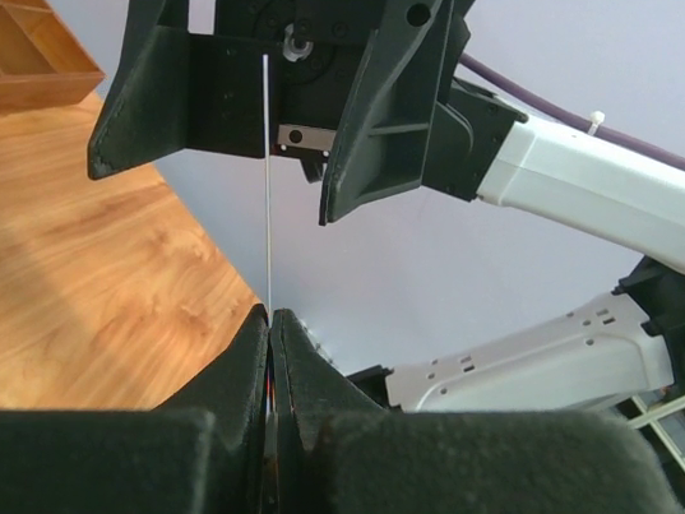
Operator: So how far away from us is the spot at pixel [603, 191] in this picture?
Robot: 0.342 m
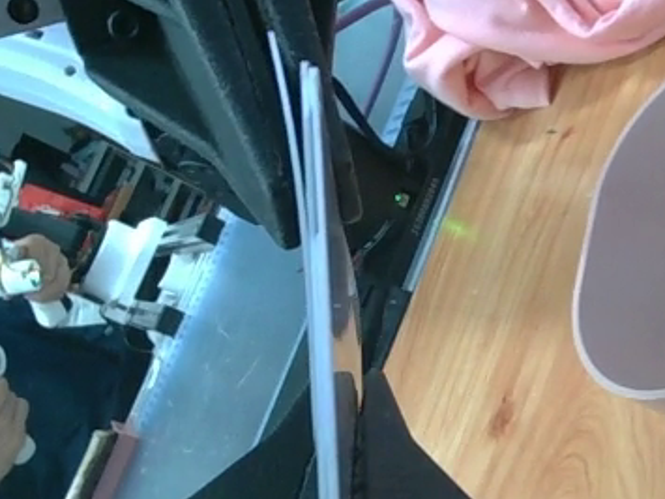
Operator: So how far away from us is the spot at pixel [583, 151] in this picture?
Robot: 0.335 m
